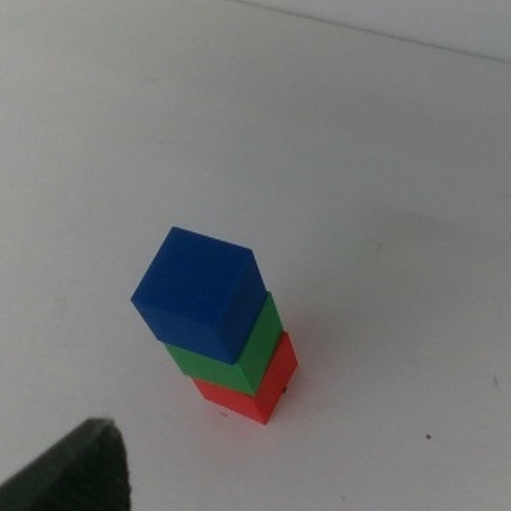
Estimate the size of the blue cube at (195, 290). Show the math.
Physical span ≈ 6.5 cm
Opposite edges: (149, 268), (255, 319)
Apparent span = √((255 - 149)² + (319 - 268)²) = 118 px
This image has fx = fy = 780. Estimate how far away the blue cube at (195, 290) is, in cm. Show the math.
Depth = focal length · physical span / apparent span = 780 · 6.5 / 118 = 43.0 cm
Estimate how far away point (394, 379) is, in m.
0.533
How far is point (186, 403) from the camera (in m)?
0.535
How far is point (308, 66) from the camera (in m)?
0.686
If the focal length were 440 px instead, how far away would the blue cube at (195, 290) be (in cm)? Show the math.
Depth = focal length · physical span / apparent span = 440 · 6.5 / 118 = 24.2 cm
